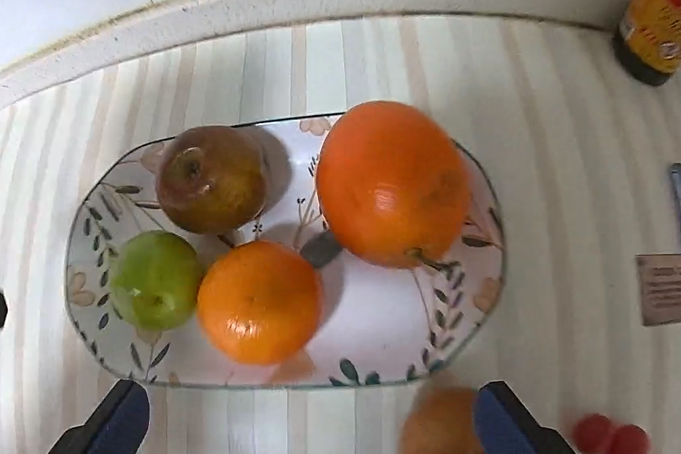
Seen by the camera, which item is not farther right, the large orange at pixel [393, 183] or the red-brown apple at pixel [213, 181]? the red-brown apple
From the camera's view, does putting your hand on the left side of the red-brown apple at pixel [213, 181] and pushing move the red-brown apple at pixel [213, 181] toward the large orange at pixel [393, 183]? yes
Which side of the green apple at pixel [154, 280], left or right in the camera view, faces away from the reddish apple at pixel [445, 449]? left
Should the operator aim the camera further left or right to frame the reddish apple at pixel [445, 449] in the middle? right
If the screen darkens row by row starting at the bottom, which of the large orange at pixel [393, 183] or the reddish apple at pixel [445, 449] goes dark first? the reddish apple
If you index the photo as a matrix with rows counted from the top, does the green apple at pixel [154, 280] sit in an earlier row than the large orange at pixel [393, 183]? no
